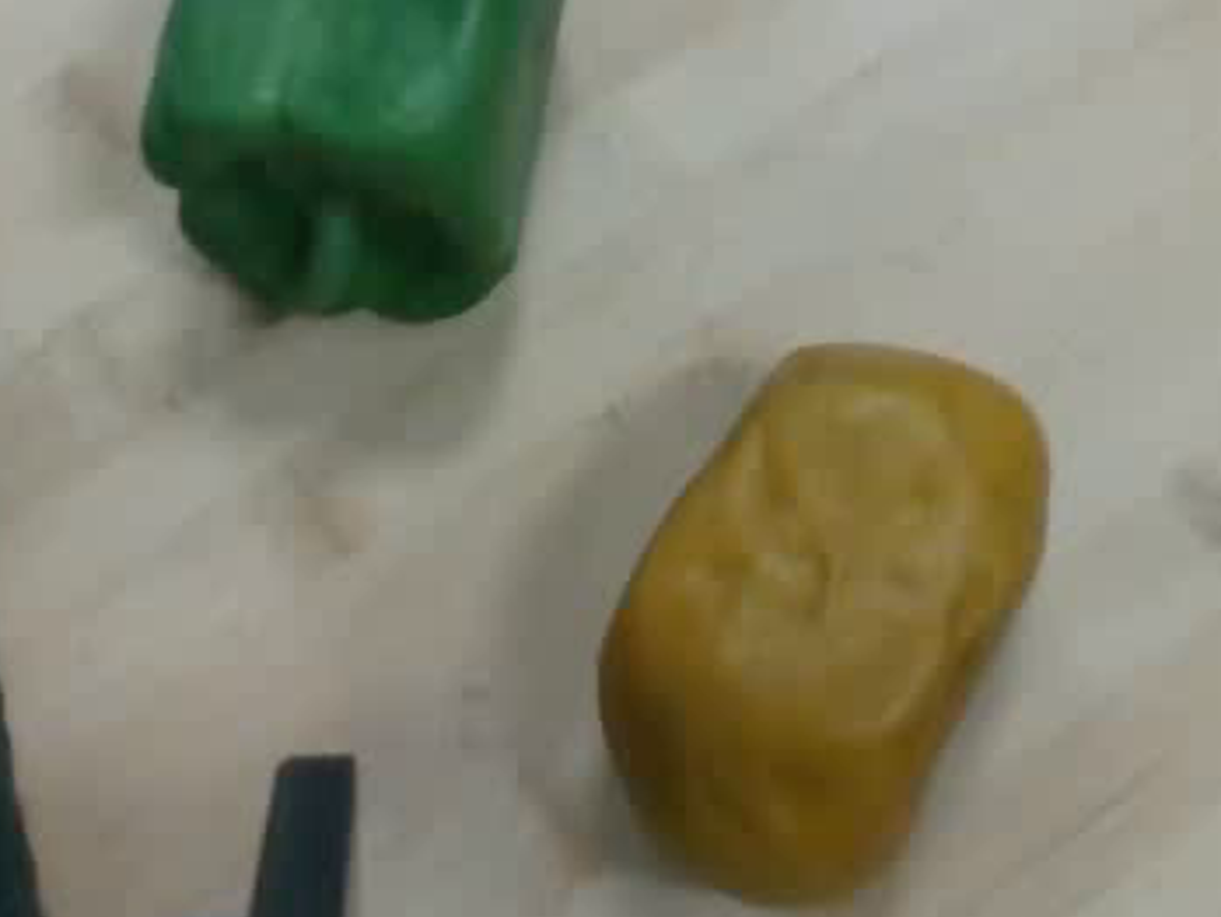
Which half of the photo, right or left, would you crop off to get rid of the knobbly mustard-yellow potato? Answer in JSON. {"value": "right"}
Suppose the picture is shown in a mirror. Does the knobbly mustard-yellow potato then appear on the left? Answer in JSON. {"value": "yes"}
